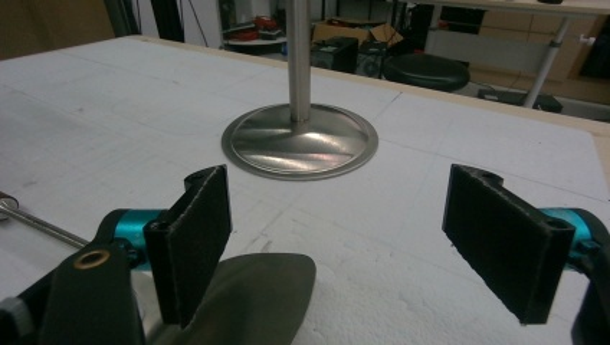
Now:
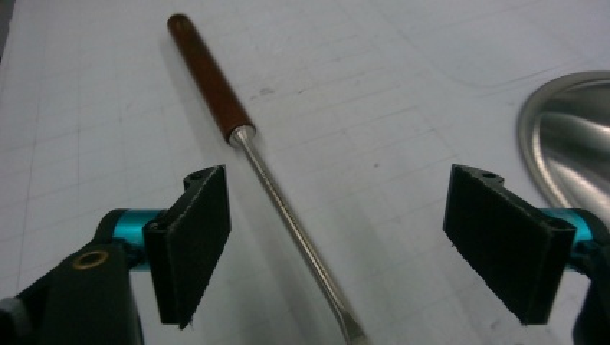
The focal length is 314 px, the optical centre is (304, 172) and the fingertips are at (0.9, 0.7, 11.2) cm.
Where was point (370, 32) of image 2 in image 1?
[116, 128]
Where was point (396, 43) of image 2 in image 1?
[137, 129]
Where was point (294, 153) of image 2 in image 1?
[62, 207]
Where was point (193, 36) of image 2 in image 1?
out of view
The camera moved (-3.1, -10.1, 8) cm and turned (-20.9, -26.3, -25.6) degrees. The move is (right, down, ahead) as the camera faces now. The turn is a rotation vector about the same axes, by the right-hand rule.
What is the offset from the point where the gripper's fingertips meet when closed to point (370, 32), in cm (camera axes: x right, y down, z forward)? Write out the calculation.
In image 1: (116, 128)
Lens distortion: small
Corrected for the turn = (116, 128) rotated by (20.9, 26.3, 25.6) degrees = (324, -35)
Shift in y = -35 - 32 = -67 px
Pixels from centre = -35 - 172 = -207 px
Depth = (focal length * move down - pixels from centre * move ahead) / shift = (314 * (-10.1) - (-207) * 8) / (-67) = (-3171.4 - (-1656)) / (-67) = -1515.4 / (-67) = 22.6 cm
Right of the camera = (x - centre x) * depth / focal length = (370 - 304) * 22.6 / 314 = 4.8 cm
Down from the camera = (y - centre y) * depth / focal length = (32 - 172) * 22.6 / 314 = -10.1 cm
From the fingertips = (right, down, depth) - fingertips = (4.8, -10.1, 22.6) - (0.9, 0.7, 11.2) = (3.9, -10.8, 11.4) cm
Would the fingertips close on that exact spot? no
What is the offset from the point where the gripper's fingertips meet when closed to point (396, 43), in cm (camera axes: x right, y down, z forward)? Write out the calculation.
In image 1: (137, 129)
Lens distortion: small
Corrected for the turn = (137, 129) rotated by (20.9, 26.3, 25.6) degrees = (341, -28)
Shift in y = -28 - 43 = -71 px
Pixels from centre = -28 - 172 = -200 px
Depth = (focal length * move down - pixels from centre * move ahead) / shift = (314 * (-10.1) - (-200) * 8) / (-71) = (-3171.4 - (-1600)) / (-71) = -1571.4 / (-71) = 22.1 cm
Right of the camera = (x - centre x) * depth / focal length = (396 - 304) * 22.1 / 314 = 6.5 cm
Down from the camera = (y - centre y) * depth / focal length = (43 - 172) * 22.1 / 314 = -9.1 cm
From the fingertips = (right, down, depth) - fingertips = (6.5, -9.1, 22.1) - (0.9, 0.7, 11.2) = (5.6, -9.8, 10.9) cm
Would the fingertips close on that exact spot? no
